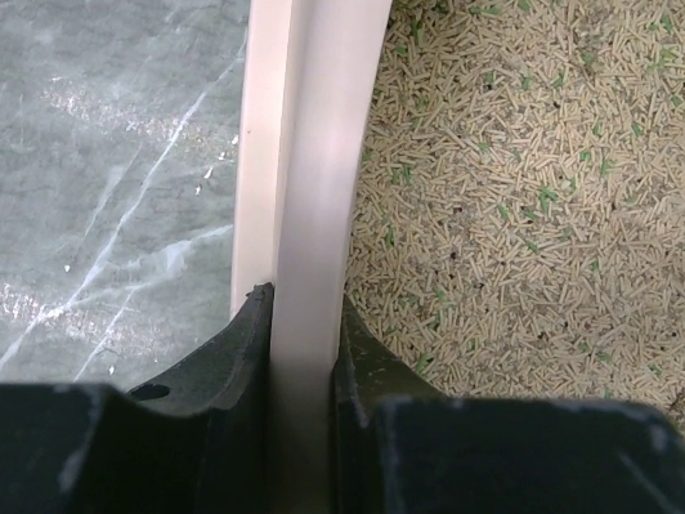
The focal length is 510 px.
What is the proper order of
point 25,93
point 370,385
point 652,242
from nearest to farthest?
point 370,385 < point 25,93 < point 652,242

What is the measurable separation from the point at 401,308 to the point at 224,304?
0.081 m

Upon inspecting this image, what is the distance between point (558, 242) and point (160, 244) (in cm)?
18.6

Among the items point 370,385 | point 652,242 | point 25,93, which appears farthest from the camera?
point 652,242

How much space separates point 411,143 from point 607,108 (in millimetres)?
99

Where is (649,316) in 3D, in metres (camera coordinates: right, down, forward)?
(0.152, 0.029, 0.252)

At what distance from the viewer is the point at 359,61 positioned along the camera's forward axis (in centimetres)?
8.4

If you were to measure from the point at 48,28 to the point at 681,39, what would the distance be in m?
0.295

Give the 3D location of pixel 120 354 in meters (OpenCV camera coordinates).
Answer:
(-0.101, 0.044, 0.227)

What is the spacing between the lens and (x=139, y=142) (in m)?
0.220

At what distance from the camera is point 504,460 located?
0.104ft

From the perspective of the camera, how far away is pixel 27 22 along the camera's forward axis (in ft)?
0.685

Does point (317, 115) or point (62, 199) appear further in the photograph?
point (62, 199)

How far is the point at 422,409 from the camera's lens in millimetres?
33

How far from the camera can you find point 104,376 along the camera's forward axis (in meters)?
0.227

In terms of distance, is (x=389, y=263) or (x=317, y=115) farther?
(x=389, y=263)

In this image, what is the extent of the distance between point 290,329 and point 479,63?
0.186 meters

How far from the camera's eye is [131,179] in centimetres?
22.1

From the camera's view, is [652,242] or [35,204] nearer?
[35,204]

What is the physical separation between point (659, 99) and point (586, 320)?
11.4 centimetres

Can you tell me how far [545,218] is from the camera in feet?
0.790

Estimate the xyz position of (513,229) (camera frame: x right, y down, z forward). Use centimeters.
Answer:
(8.0, -1.3, 23.8)

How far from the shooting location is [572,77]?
238 mm
